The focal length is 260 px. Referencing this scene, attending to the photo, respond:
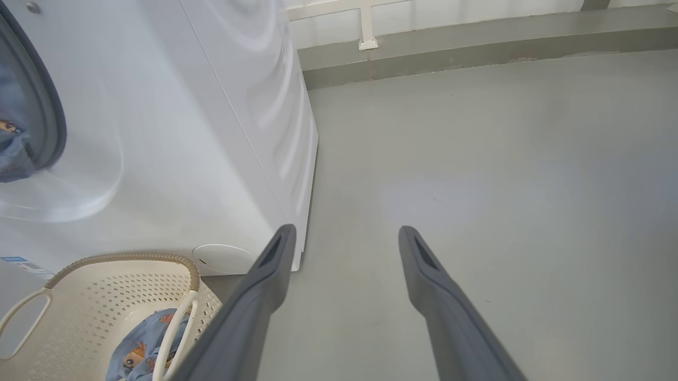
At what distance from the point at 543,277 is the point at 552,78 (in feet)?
2.197

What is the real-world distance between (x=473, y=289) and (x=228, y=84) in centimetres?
42.9

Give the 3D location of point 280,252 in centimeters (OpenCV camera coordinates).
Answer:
(-2.0, 2.1, 9.0)

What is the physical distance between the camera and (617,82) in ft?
2.257

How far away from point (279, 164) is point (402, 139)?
385 mm

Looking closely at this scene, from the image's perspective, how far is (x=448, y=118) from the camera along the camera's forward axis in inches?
27.84

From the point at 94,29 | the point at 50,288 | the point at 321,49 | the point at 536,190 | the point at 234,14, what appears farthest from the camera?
the point at 321,49

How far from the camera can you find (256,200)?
31.8 cm

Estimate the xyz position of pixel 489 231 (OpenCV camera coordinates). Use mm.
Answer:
(261, 72, 456)

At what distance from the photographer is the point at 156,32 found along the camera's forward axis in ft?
0.606

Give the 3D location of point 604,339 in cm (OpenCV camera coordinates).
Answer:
(34.1, 19.2, 32.1)

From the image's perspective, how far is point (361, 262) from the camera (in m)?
0.458

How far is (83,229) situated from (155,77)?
1.037 ft

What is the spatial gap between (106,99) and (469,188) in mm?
564

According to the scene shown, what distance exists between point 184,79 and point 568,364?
520mm

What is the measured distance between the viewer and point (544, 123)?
2.046 feet

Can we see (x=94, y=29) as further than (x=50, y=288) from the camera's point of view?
No

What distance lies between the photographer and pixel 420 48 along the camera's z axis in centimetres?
88.2

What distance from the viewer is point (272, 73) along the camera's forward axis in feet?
1.316

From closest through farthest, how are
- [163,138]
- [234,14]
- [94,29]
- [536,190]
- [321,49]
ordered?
1. [94,29]
2. [163,138]
3. [234,14]
4. [536,190]
5. [321,49]

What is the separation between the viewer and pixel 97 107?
0.779ft

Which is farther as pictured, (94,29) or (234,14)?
(234,14)
